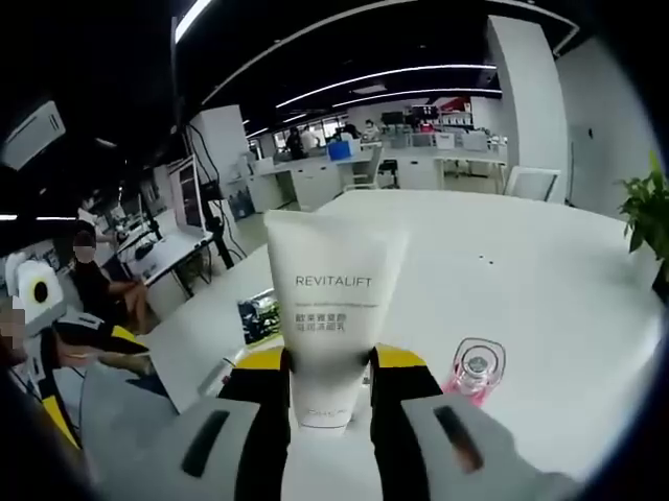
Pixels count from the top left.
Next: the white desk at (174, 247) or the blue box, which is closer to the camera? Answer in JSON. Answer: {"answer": "white desk"}
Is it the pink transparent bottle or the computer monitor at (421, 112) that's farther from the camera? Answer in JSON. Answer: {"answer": "computer monitor"}
